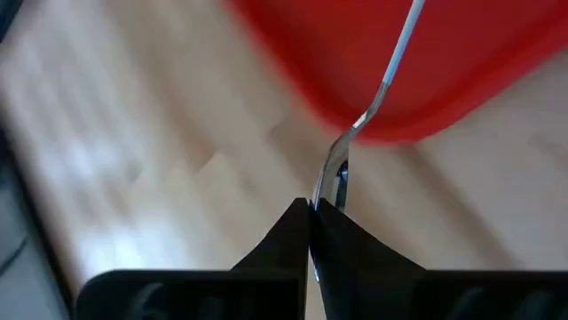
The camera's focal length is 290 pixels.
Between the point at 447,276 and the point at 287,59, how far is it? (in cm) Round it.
Best guess: 21 centimeters.
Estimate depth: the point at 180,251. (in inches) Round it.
11 inches, roughly.
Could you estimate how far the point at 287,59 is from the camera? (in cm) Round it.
About 22 centimeters from the camera.
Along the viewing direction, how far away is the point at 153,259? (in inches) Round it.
Roughly 12 inches from the viewpoint.
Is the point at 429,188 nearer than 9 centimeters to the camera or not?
nope
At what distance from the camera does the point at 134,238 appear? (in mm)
Roughly 311 millimeters from the viewpoint.
